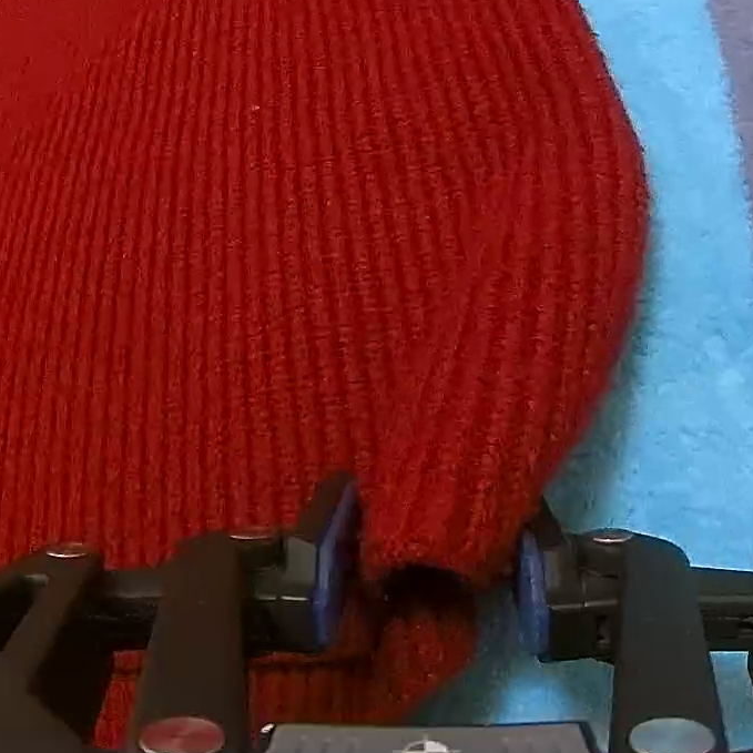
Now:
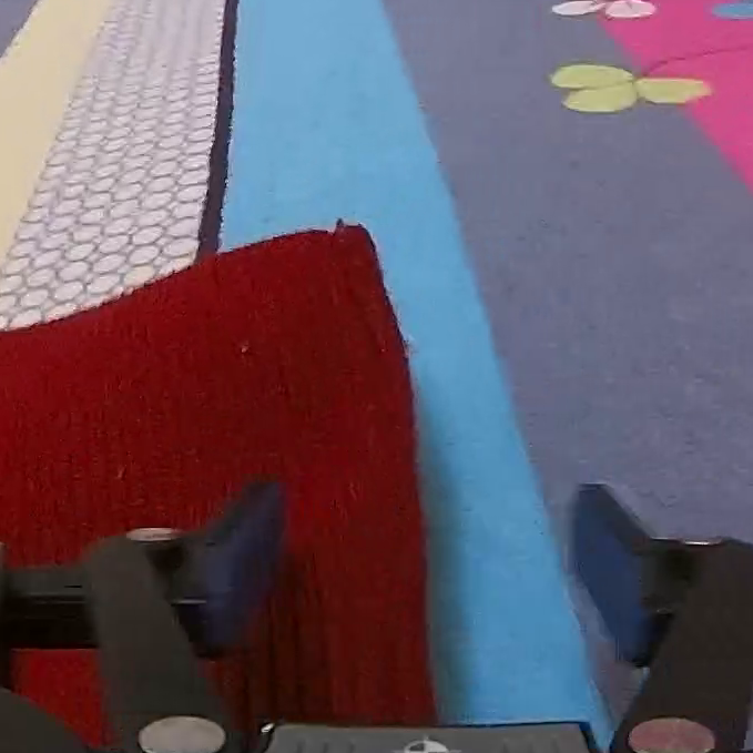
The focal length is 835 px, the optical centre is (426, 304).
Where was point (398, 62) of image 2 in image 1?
out of view
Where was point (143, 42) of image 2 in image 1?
out of view
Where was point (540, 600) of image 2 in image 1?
out of view
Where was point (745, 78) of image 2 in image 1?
out of view
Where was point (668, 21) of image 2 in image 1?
out of view
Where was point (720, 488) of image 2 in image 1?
out of view
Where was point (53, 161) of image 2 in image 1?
out of view
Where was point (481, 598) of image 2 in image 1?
out of view
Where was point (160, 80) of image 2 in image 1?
out of view
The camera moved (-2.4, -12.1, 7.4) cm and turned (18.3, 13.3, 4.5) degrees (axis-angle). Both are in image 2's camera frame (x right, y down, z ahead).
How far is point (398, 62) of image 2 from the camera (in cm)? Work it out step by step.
Same point in image 1: out of view, so can't triangulate
Depth by eye ≈ 45.7 cm
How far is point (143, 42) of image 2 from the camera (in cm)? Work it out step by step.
Same point in image 1: out of view, so can't triangulate
Depth by eye ≈ 54.4 cm
